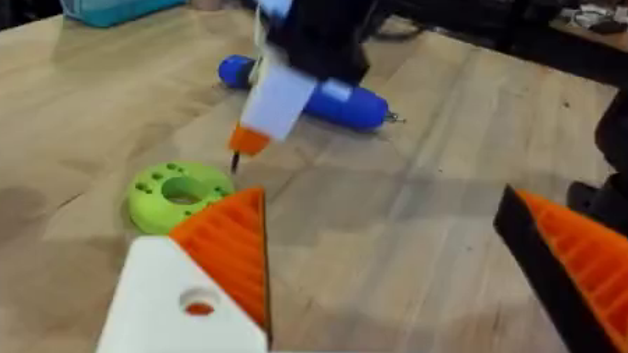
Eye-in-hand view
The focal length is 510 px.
For my depth test, please say which of point (353, 69) and point (391, 246) is the farther object.
a) point (391, 246)
b) point (353, 69)
Answer:
a)
Depth of point (184, 318) from the viewer?
a) 26.3 centimetres
b) 13.5 centimetres
Answer:
b)
Which is closest to the camera between point (90, 212) and point (221, 267)?
a) point (221, 267)
b) point (90, 212)
Answer:
a)
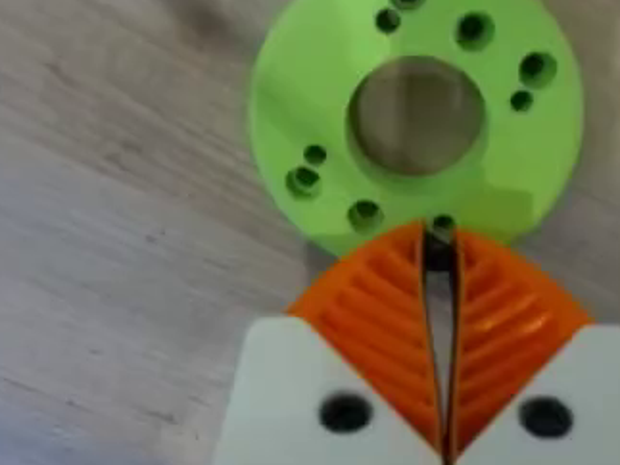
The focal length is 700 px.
For my depth test, please say which of point (505, 227) and point (54, 193) is the farther object.
a) point (54, 193)
b) point (505, 227)
Answer:
a)
Depth of point (594, 223) from the viewer?
a) 21.4 centimetres
b) 12.2 centimetres
Answer:
a)
Which is closest to the camera between point (275, 285) and point (503, 195)?
a) point (503, 195)
b) point (275, 285)
Answer:
a)
